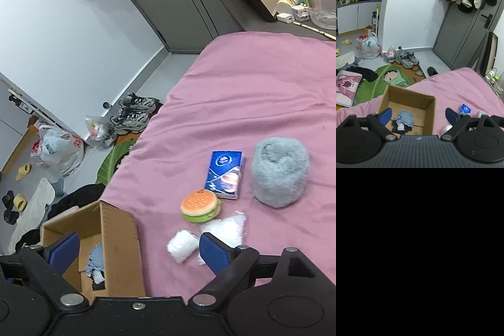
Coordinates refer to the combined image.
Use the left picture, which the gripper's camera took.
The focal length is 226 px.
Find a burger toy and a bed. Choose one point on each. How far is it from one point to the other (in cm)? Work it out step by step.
Burger toy: pixel (200, 206), depth: about 29.4 cm
Bed: pixel (283, 103), depth: about 30.2 cm
Offset across the image: about 22.8 cm
Depth offset = 30.2 - 29.4 = 0.8 cm
Distance = sqrt(offset across the image^2 + depth offset^2) = sqrt(22.8^2 + 0.8^2) = 22.8 cm
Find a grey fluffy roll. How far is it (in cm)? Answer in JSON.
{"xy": [280, 172], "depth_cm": 21.9}
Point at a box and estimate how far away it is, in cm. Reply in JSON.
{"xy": [120, 244], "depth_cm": 31.0}
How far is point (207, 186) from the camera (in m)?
0.318
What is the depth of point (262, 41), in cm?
37.6
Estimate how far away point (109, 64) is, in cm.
125.3
